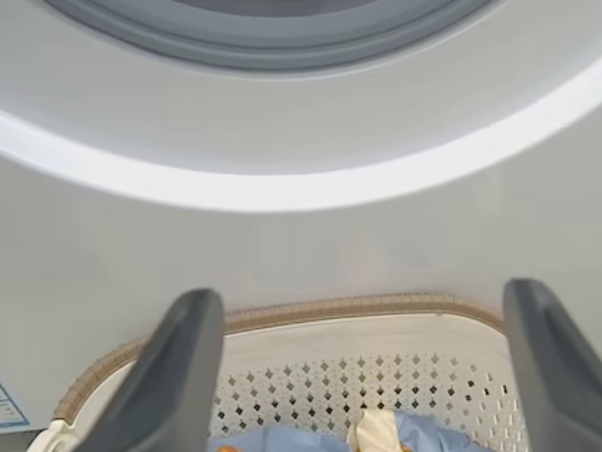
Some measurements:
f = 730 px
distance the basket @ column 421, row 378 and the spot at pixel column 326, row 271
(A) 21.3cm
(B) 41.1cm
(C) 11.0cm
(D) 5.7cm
(C) 11.0cm
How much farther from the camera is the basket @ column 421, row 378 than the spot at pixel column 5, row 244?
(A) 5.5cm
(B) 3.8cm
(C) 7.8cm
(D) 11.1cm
(C) 7.8cm
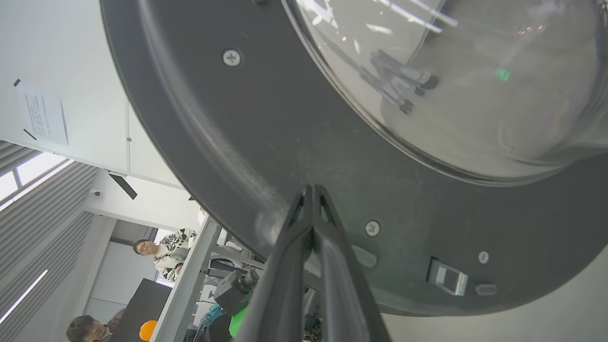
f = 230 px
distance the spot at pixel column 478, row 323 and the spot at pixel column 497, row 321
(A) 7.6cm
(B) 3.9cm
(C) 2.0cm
(B) 3.9cm
